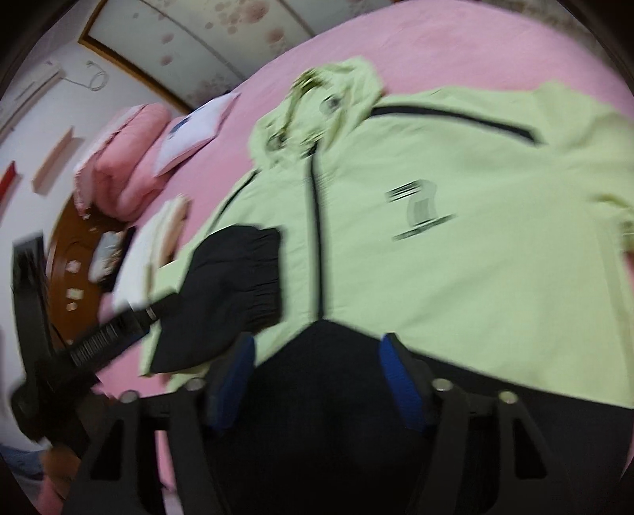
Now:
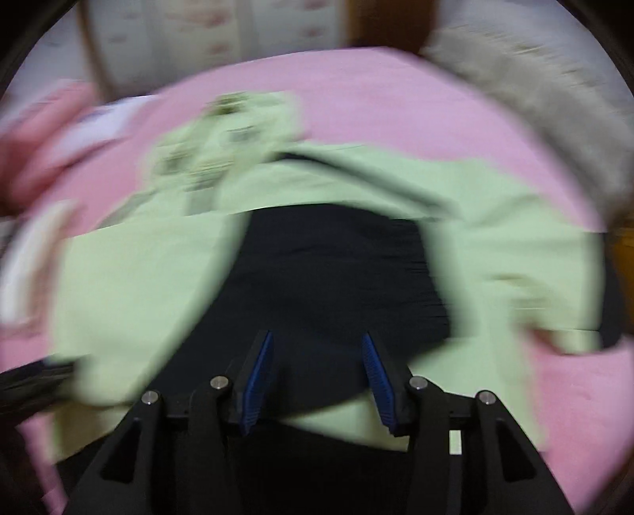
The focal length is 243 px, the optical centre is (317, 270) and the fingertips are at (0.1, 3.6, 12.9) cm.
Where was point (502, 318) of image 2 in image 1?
[614, 244]
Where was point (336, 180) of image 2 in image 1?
[433, 121]
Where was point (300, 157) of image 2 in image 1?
[391, 110]
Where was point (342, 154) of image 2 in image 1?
[430, 99]
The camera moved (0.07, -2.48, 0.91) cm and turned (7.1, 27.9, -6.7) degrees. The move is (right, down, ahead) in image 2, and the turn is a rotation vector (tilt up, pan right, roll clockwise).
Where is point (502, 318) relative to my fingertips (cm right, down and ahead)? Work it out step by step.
Same point in image 1: (614, 244)
Lens distortion: too large to triangulate
Depth ≈ 16.4 cm
Right of the camera ≈ 16.2 cm
Down from the camera ≈ 4.2 cm
Offset = (right, down, depth) - fingertips = (16.2, 4.2, 16.4) - (0.1, 3.6, 12.9) = (16.1, 0.6, 3.5) cm
Is that point where the fingertips would close? no
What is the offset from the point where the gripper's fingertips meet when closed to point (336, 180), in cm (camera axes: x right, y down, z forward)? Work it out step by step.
Same point in image 1: (433, 121)
Lens distortion: too large to triangulate
Depth ≈ 25.1 cm
Right of the camera ≈ 2.1 cm
Down from the camera ≈ -9.8 cm
Offset = (right, down, depth) - fingertips = (2.1, -9.8, 25.1) - (0.1, 3.6, 12.9) = (2.0, -13.4, 12.2) cm
Is that point where the fingertips would close? no
